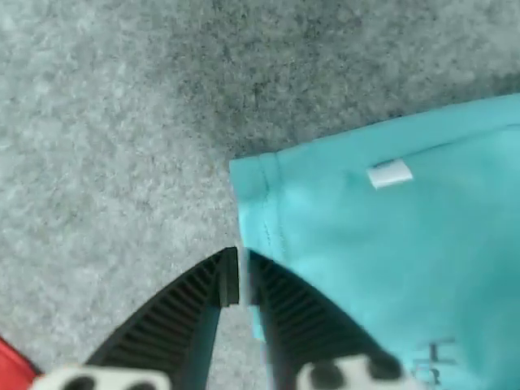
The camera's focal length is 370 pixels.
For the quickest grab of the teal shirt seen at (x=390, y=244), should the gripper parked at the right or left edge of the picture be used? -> right
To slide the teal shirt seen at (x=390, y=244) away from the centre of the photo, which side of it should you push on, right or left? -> left
